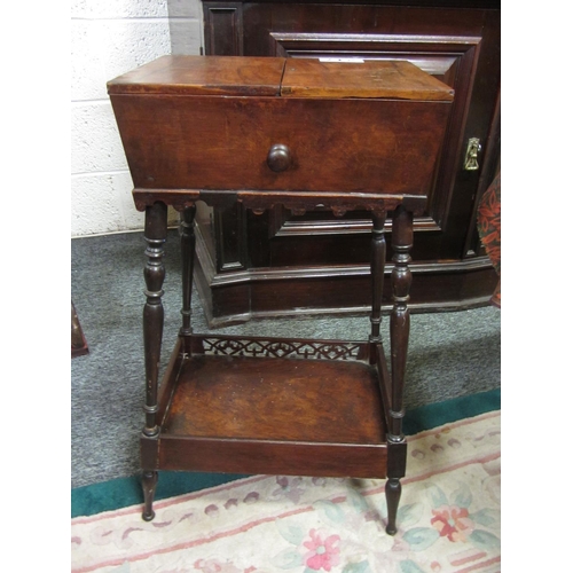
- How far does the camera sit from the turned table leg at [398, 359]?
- Approximately 128.5 centimetres.
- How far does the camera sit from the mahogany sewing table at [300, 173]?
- Approximately 118.3 centimetres.
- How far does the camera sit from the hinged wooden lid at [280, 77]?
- Approximately 118.0 centimetres.
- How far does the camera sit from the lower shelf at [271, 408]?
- Approximately 143.3 centimetres.
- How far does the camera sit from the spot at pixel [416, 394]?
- Approximately 168.9 centimetres.
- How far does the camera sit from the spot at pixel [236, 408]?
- Approximately 142.9 centimetres.
